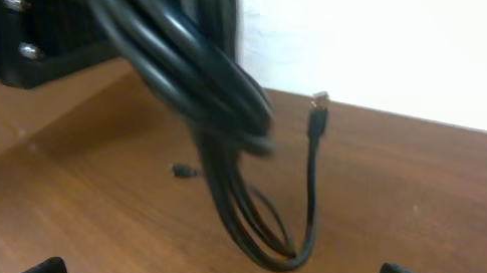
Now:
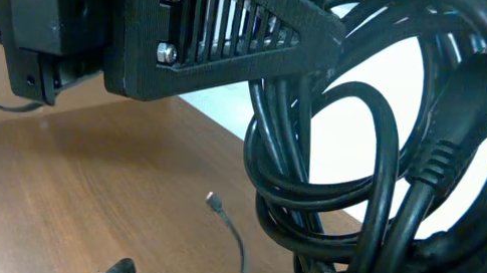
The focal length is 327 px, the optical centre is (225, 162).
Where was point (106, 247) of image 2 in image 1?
[129, 230]
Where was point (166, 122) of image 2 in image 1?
[144, 95]
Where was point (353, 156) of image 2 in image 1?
[335, 44]
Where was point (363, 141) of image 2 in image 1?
[338, 23]
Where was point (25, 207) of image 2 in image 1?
[43, 225]
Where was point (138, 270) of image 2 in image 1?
[165, 239]
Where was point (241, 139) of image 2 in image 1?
hidden
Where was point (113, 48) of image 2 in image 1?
moved
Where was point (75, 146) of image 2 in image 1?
[67, 152]
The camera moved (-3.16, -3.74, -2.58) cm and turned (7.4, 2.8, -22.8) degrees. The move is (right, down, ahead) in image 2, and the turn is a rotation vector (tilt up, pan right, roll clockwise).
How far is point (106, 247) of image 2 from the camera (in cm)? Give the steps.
Same point in image 1: (129, 230)
Lens distortion: small
Corrected for the turn = (129, 230) rotated by (-7.4, -2.8, 22.8) degrees = (80, 227)
Shift in x = 80 - 106 = -26 px
Pixels from centre = 80 - 225 = -145 px
Depth = (focal length * move right - pixels from centre * move ahead) / shift = (327 * (-3.16) - (-145) * (-2.58)) / (-26) = (-1033.32 - 374.1) / (-26) = -1407.42 / (-26) = 54.1 cm
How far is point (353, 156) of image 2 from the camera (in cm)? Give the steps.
Same point in image 1: (335, 44)
Lens distortion: small
Corrected for the turn = (335, 44) rotated by (-7.4, -2.8, 22.8) degrees = (342, 136)
Shift in y = 136 - 156 = -20 px
Pixels from centre = 136 - 162 = -26 px
Depth = (focal length * move down - pixels from centre * move ahead) / shift = (327 * (-3.74) - (-26) * (-2.58)) / (-20) = (-1222.98 - 67.08) / (-20) = -1290.06 / (-20) = 64.5 cm
